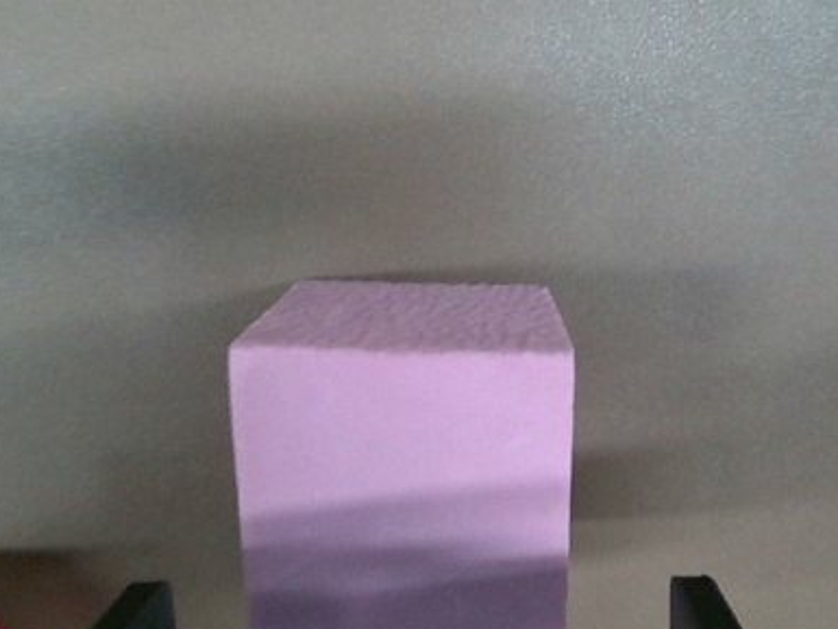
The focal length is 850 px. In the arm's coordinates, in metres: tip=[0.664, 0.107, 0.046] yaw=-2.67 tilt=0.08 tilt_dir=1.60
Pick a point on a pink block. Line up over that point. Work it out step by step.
Pink block: pixel (403, 495)
Spot straight below the gripper: (423, 588)
Error right in the picture ≈ -0.002 m
Error up in the picture ≈ 0.025 m
Picture right, in the arm's axes = (cos(yaw), sin(yaw)) = (cos(-2.67), sin(-2.67)) = (-0.891, -0.454)
Picture up, in the arm's axes = (-sin(yaw), cos(yaw)) = (0.454, -0.891)
Move = error right × picture right + error up × picture up = -0.002 × (-0.891, -0.454) + 0.025 × (0.454, -0.891) = (0.013, -0.021) m
New position = tip + move = (0.664, 0.107) + (0.013, -0.021) = (0.677, 0.086) m
Length of the move = √(0.013² + (-0.021)²) = 0.025 m
Lined up before the move (within 0.02 m)? 0.025 ≥ 0.02, so no
